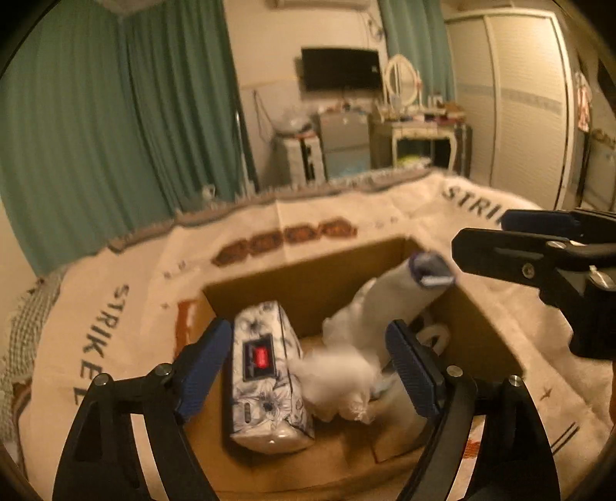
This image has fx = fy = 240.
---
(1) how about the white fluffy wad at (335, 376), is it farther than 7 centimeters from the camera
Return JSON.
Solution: {"result": true}
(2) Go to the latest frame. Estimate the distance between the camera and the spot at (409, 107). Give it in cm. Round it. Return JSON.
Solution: {"result_cm": 173}
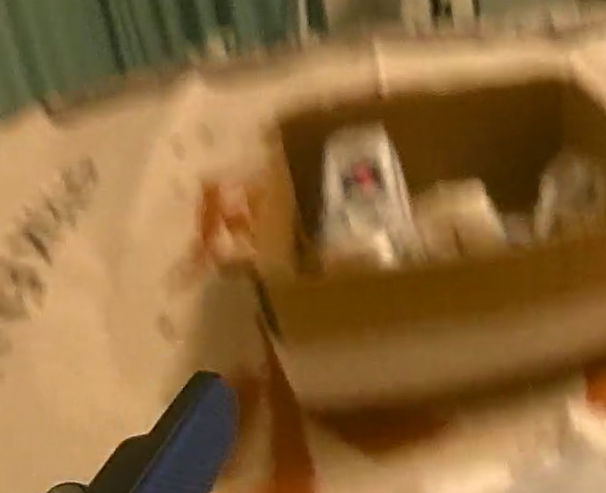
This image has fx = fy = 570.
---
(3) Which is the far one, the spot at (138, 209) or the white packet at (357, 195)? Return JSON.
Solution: {"result": "spot at (138, 209)"}
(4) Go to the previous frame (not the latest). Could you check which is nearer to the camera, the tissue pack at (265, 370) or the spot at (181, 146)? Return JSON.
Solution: {"result": "tissue pack at (265, 370)"}
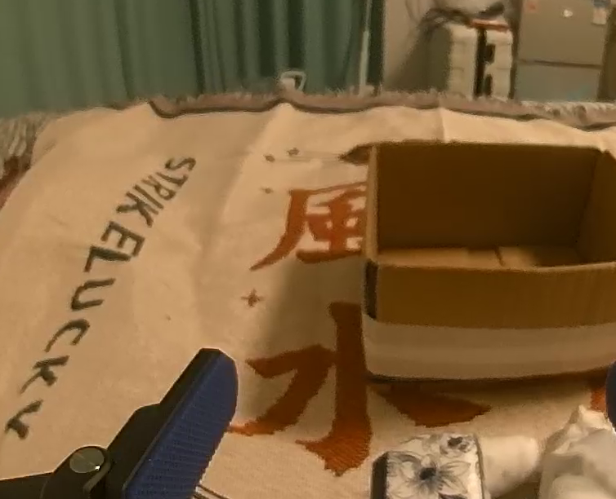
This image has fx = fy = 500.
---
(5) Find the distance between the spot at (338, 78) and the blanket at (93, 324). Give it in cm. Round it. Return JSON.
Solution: {"result_cm": 212}
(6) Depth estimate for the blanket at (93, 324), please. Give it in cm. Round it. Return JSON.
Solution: {"result_cm": 36}
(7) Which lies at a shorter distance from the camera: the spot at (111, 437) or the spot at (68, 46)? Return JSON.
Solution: {"result": "spot at (111, 437)"}
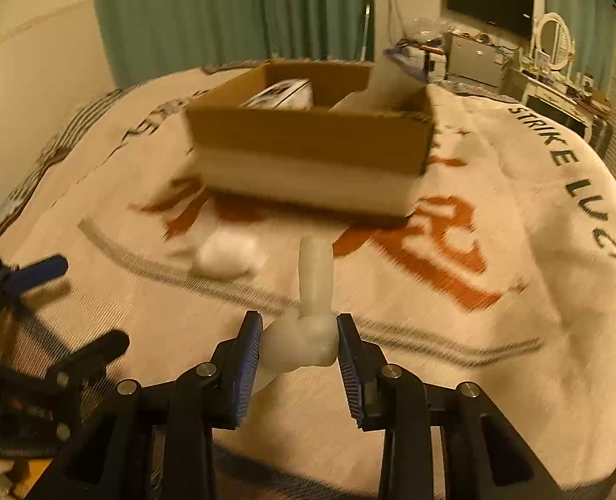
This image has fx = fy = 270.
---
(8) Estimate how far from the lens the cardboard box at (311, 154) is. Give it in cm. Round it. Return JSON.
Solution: {"result_cm": 19}
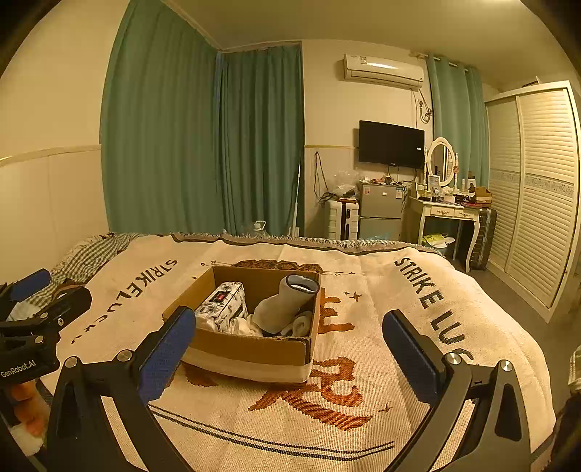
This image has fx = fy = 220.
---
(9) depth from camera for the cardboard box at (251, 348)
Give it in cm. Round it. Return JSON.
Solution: {"result_cm": 25}
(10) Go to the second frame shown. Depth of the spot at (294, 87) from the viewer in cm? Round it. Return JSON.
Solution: {"result_cm": 64}
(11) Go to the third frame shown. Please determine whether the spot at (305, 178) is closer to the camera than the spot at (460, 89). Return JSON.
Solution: {"result": true}
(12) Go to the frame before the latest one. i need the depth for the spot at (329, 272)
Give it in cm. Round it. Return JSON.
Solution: {"result_cm": 14}
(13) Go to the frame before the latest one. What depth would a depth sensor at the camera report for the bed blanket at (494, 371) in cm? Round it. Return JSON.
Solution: {"result_cm": 14}
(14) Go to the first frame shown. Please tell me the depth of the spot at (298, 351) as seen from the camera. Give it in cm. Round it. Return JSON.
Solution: {"result_cm": 19}
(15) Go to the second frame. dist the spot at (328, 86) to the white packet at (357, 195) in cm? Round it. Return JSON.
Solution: {"result_cm": 34}
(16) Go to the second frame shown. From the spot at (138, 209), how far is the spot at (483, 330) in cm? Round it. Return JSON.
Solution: {"result_cm": 36}
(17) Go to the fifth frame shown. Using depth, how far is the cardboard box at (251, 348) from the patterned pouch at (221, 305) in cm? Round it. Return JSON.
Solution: {"result_cm": 11}
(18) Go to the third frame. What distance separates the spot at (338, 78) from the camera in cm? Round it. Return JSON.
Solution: {"result_cm": 227}
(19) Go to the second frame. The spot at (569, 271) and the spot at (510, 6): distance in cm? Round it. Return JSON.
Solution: {"result_cm": 184}
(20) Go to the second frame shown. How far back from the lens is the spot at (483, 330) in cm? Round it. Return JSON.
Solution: {"result_cm": 25}
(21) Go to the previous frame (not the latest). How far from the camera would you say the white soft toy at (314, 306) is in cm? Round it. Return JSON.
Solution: {"result_cm": 13}
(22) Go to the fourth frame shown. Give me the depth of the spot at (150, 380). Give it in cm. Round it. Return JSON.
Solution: {"result_cm": 16}
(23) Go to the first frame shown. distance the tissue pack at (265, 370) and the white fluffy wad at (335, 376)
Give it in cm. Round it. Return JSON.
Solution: {"result_cm": 5}
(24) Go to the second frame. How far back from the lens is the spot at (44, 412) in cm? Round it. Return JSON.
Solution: {"result_cm": 32}
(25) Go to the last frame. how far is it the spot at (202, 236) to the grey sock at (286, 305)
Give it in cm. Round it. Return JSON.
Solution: {"result_cm": 59}
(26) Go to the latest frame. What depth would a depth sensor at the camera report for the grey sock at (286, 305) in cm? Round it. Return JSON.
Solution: {"result_cm": 35}
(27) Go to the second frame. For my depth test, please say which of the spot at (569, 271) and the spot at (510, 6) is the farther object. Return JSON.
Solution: {"result": "spot at (510, 6)"}
